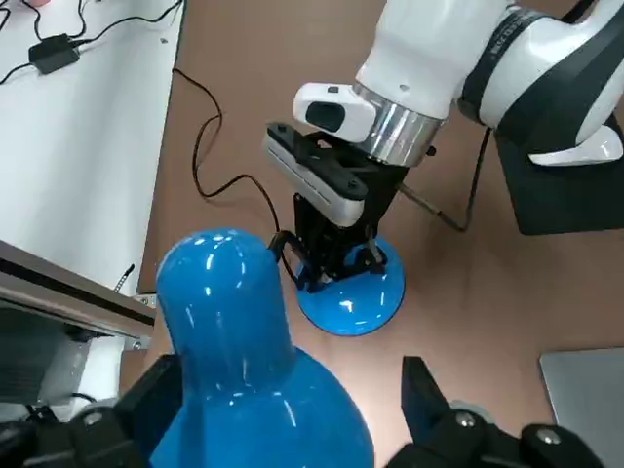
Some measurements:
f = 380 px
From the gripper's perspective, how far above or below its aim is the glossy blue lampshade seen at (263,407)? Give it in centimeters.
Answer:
Approximately 1.6 centimeters down.
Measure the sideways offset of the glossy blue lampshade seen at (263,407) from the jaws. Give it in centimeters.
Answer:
It comes to 1.2 centimeters left.
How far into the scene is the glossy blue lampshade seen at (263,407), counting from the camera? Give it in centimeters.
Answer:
Roughly 15.1 centimeters from the viewpoint.
